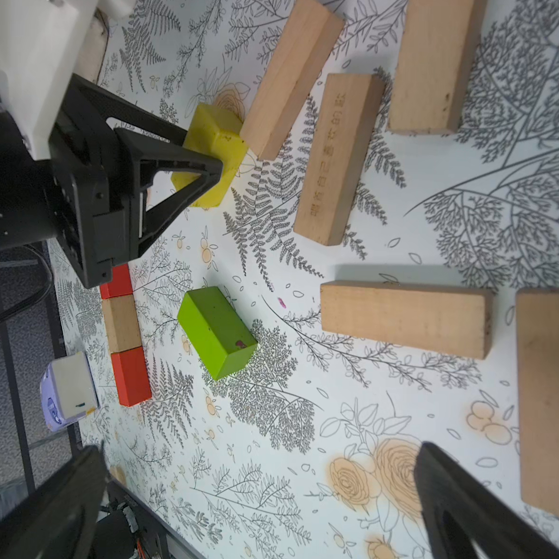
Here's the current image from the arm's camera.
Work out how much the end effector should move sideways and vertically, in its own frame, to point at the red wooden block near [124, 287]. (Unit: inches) left 6.3, down 3.7
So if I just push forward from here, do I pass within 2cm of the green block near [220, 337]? No.
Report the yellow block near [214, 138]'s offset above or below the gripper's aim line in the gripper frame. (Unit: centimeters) up 7.1
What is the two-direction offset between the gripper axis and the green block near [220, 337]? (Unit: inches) left 1.0, down 2.0
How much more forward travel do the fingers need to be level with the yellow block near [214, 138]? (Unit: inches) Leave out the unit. 6.3
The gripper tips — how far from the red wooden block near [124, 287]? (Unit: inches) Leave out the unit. 13.2
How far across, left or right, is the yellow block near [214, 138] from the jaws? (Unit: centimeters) left 2.8
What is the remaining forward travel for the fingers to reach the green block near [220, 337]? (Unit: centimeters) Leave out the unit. 12.5
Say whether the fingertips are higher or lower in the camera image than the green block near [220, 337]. Lower.
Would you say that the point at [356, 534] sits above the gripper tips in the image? No.
